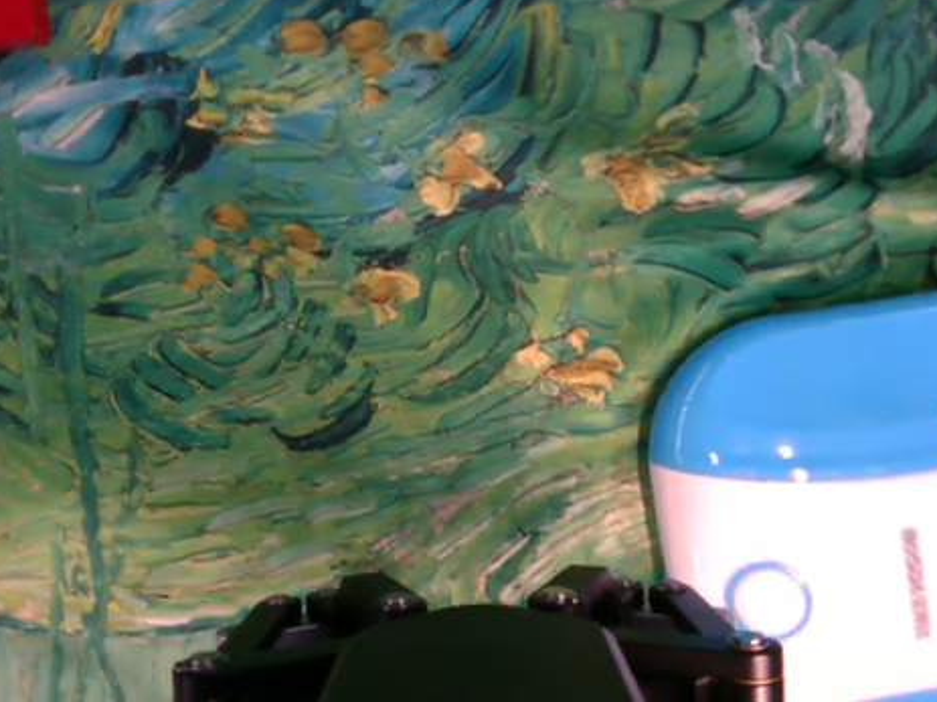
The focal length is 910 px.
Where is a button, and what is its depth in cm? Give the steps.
Position in the image: (770, 597)
Endpoints: (729, 585), (810, 611)
Size in the image = sqrt((810 - 729)^2 + (611 - 585)^2) = 85 px
Real size: about 2.7 cm
Distance from the camera = focal length * real size / size in the image = 910 * 2.7 / 85 = 28.9 cm
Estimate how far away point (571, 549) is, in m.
0.328
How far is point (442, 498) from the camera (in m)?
0.325
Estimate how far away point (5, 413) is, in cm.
33.1
